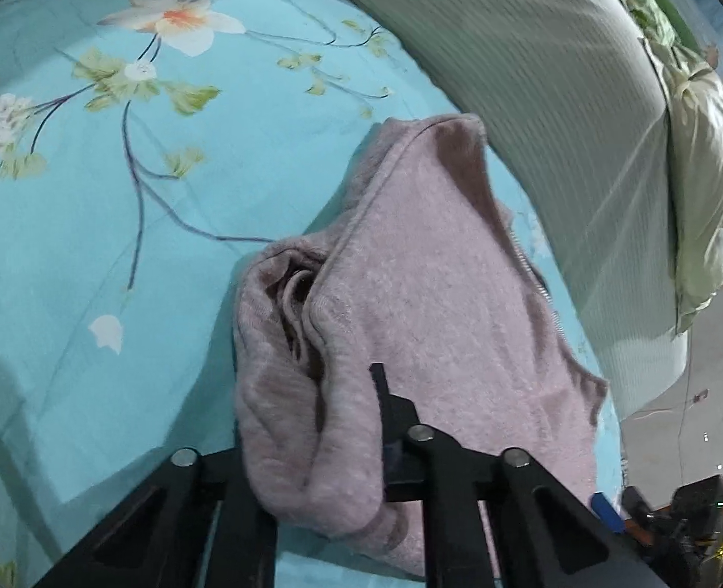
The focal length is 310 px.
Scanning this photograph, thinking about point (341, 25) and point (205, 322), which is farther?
point (341, 25)

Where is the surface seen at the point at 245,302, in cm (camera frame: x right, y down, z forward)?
(-3.8, 0.3, 9.9)

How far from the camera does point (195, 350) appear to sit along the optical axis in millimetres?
87

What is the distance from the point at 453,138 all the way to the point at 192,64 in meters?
0.179

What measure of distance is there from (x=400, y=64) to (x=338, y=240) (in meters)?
0.278

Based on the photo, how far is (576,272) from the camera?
43.8 cm

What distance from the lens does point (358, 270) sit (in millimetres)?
126

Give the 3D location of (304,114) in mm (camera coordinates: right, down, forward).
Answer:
(-33, -106, 162)

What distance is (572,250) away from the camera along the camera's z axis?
0.418m

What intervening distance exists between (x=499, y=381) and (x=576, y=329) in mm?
367

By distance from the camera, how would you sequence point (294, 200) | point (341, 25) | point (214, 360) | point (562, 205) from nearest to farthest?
point (214, 360), point (294, 200), point (341, 25), point (562, 205)

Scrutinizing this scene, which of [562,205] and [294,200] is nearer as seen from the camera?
[294,200]

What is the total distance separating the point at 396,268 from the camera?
0.492 feet

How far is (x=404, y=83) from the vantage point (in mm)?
264

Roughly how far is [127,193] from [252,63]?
5.00 inches

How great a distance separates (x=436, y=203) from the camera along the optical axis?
19.5 centimetres

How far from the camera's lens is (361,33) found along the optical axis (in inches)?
9.76
